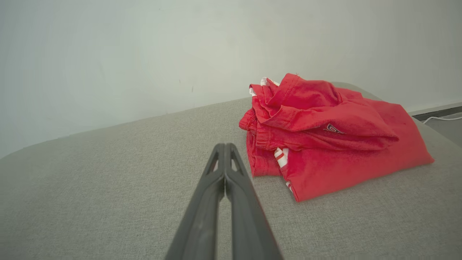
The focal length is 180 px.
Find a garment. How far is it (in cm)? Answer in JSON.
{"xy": [325, 144], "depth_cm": 21.0}
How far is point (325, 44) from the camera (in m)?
0.538
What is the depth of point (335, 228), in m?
0.167
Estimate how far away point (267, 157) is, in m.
0.233
